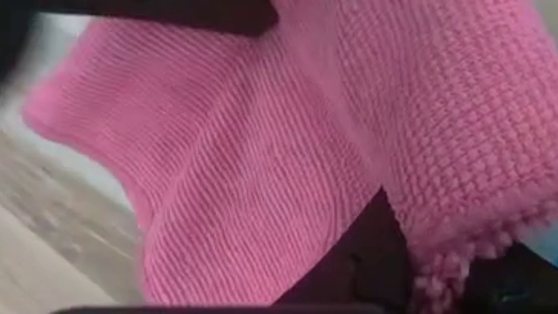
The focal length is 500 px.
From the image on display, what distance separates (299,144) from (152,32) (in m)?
0.057

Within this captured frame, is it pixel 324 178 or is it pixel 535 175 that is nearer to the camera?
pixel 535 175

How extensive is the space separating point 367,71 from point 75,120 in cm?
10.0

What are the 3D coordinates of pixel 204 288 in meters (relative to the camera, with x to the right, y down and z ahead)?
(-0.020, 0.037, 0.149)

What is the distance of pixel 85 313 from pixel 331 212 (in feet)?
0.336

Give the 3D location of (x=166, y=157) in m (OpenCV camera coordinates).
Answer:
(-0.034, 0.000, 0.164)

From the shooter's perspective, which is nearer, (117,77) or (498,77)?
(498,77)

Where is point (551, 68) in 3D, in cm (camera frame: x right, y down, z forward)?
(4.8, -1.6, 8.1)

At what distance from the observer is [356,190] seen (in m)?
0.133

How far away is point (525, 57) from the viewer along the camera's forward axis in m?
0.082

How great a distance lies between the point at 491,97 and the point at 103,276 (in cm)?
20.7

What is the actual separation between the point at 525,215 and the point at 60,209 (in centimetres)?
22.9

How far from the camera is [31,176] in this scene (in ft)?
0.864

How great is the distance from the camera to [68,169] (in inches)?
10.11

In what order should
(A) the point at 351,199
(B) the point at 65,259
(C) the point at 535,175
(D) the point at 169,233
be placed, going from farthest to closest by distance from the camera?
(B) the point at 65,259 → (D) the point at 169,233 → (A) the point at 351,199 → (C) the point at 535,175

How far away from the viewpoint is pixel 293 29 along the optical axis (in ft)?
0.484

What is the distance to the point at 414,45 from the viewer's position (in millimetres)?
98

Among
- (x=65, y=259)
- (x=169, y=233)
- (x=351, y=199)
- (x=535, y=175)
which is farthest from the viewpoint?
(x=65, y=259)

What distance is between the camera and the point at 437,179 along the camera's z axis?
0.082m

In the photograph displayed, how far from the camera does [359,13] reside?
113mm

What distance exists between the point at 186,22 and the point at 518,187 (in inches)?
3.95

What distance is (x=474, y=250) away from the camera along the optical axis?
0.070 metres

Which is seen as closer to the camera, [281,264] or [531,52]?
[531,52]
